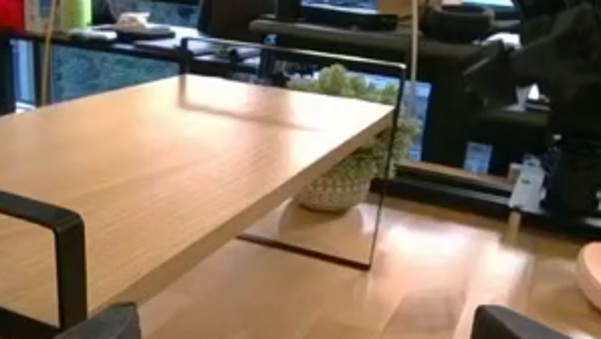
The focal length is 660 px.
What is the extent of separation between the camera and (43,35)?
247.6 cm

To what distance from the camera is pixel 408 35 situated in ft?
3.790

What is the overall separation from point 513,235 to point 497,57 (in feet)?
0.728

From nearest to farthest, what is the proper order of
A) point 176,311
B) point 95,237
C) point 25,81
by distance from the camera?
point 95,237 → point 176,311 → point 25,81

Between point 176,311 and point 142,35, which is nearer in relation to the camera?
point 176,311

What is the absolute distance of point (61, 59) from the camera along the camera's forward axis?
9.972 ft

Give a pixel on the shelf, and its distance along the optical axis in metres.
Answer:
(105, 176), 0.321 metres

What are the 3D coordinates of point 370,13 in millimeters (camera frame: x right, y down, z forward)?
(129, -297, 1291)

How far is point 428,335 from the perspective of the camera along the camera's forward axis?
0.500 m

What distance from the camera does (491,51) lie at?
2.009 feet

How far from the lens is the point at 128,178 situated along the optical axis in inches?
12.63

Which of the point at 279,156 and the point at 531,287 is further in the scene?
the point at 531,287

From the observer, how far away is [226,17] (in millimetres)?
2559

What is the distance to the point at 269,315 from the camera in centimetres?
50.1

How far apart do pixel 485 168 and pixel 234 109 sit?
73.1 centimetres

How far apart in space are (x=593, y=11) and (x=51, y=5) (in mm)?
2357

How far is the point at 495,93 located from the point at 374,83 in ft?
0.487

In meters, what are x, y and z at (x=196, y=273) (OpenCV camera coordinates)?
(-0.092, 0.091, 0.564)
